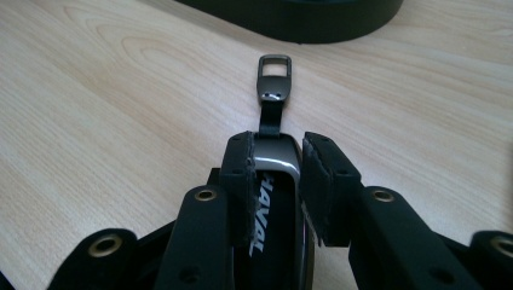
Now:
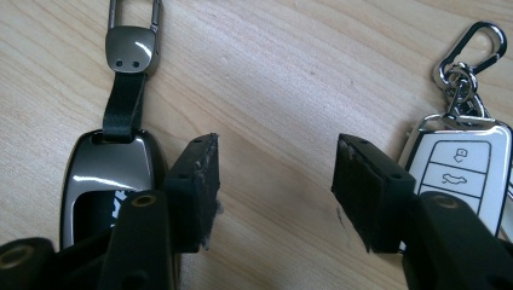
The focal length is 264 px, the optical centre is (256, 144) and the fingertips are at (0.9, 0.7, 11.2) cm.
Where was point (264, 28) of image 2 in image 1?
[366, 80]
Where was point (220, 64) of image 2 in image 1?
[335, 101]
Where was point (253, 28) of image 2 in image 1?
[357, 80]
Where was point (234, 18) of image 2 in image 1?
[342, 74]
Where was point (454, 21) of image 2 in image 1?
out of view
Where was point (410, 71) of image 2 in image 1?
[501, 106]
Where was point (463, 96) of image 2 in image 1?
out of view
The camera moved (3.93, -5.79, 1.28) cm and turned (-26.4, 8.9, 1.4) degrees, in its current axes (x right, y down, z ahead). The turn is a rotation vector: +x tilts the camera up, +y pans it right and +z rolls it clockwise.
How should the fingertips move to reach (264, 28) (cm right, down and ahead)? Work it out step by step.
In image 1: (366, 80)
Lens distortion: small
Without the rotation = (366, 80) rotated by (26.4, -8.9, -1.4) degrees = (338, -71)
Disparity in y = -71 - 28 = -99 px
Pixels from centre = -71 - 144 = -215 px
Depth = (focal length × move down - pixels from centre × move ahead) / disparity = (264 × (-5.79) - (-215) × 1.28) / (-99) = (-1528.56 - (-275.2)) / (-99) = -1253.36 / (-99) = 12.7 cm
Right of the camera = (x - centre x) × depth / focal length = (264 - 256) × 12.7 / 264 = 0.4 cm
Down from the camera = (y - centre y) × depth / focal length = (28 - 144) × 12.7 / 264 = -5.6 cm
From the fingertips = (right, down, depth) - fingertips = (0.4, -5.6, 12.7) - (0.9, 0.7, 11.2) = (-0.5, -6.3, 1.5) cm
Is that point where the fingertips would close? no
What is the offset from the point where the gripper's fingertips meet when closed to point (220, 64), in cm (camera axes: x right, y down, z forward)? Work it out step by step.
In image 1: (335, 101)
Lens distortion: small
Without the rotation = (335, 101) rotated by (26.4, -8.9, -1.4) degrees = (300, -43)
Disparity in y = -43 - 64 = -107 px
Pixels from centre = -43 - 144 = -187 px
Depth = (focal length × move down - pixels from centre × move ahead) / disparity = (264 × (-5.79) - (-187) × 1.28) / (-107) = (-1528.56 - (-239.36)) / (-107) = -1289.2 / (-107) = 12.0 cm
Right of the camera = (x - centre x) × depth / focal length = (220 - 256) × 12.0 / 264 = -1.6 cm
Down from the camera = (y - centre y) × depth / focal length = (64 - 144) × 12.0 / 264 = -3.6 cm
From the fingertips = (right, down, depth) - fingertips = (-1.6, -3.6, 12.0) - (0.9, 0.7, 11.2) = (-2.5, -4.3, 0.8) cm
Is that point where the fingertips would close? no
